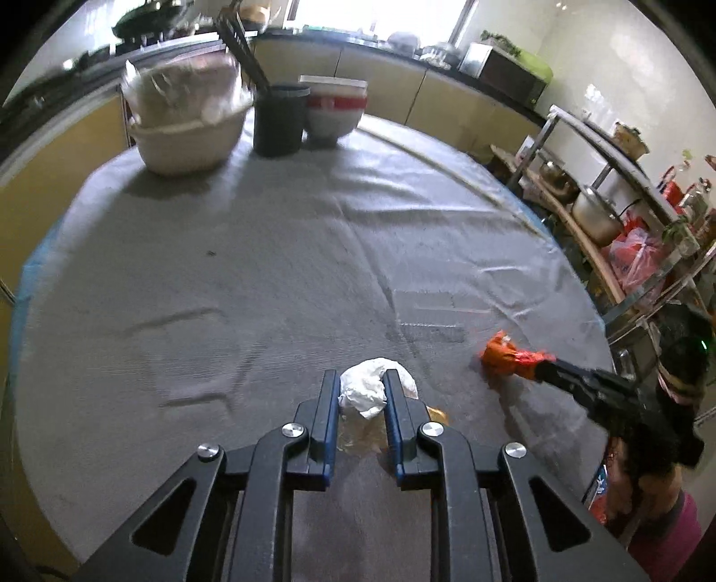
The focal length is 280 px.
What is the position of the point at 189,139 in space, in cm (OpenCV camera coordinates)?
(-19.4, -19.4, 22.9)

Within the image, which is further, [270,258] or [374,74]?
[374,74]

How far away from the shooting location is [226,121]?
24.8 cm

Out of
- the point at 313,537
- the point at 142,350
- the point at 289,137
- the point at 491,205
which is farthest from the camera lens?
the point at 491,205

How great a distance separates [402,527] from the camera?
0.15 meters

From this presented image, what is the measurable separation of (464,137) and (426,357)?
5.050ft

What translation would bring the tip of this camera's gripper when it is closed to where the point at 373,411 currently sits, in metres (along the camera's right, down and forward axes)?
(0.007, 0.007, -0.026)

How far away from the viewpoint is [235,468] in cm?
6.6

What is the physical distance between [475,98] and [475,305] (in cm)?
145.0

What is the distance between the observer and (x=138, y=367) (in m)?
0.16

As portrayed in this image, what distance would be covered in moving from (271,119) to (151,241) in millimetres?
227

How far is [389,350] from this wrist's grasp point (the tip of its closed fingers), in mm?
98

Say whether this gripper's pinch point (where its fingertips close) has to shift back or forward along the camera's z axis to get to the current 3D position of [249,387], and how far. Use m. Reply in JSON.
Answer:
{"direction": "forward", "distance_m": 0.048}

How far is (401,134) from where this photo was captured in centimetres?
51.2

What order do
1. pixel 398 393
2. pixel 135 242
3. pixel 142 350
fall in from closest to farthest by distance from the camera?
pixel 398 393, pixel 142 350, pixel 135 242

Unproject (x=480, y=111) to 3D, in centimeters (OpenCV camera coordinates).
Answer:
(67.6, -107.4, 111.3)

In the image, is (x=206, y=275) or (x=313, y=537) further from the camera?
(x=206, y=275)

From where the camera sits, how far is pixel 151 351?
167 mm

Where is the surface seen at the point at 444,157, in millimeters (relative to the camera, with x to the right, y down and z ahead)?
(184, -317, 501)

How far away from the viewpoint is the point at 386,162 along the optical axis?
41.0 cm

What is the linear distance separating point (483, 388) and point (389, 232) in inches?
7.73

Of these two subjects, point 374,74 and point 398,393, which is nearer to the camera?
point 398,393

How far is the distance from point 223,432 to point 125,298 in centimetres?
15.0

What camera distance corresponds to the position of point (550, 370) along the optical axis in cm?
18.6

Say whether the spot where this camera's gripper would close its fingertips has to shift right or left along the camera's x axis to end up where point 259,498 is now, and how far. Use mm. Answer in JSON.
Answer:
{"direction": "left", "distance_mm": 24}

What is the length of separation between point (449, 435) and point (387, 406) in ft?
0.10

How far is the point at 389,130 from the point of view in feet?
1.67
